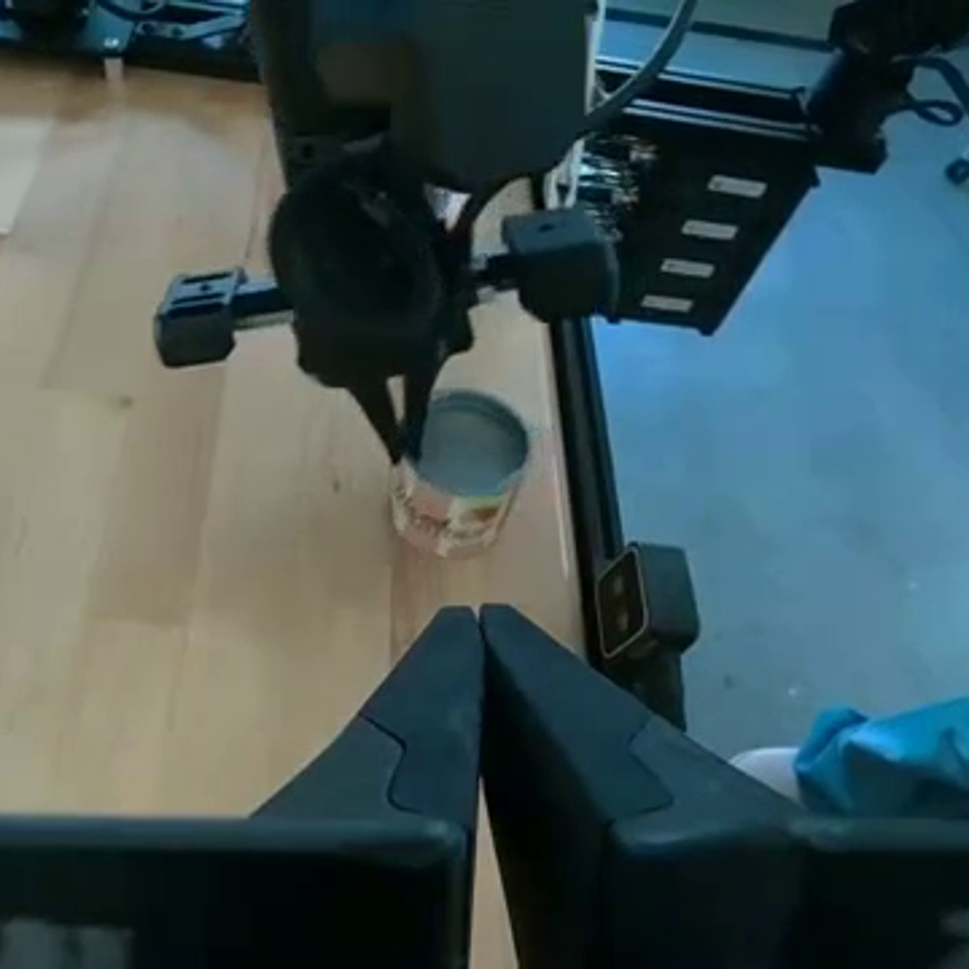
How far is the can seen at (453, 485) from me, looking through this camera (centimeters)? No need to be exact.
Maybe 42 centimeters.
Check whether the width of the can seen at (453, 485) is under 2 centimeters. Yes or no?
no
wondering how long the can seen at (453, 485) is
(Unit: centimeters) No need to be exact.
Best guess, 8 centimeters.
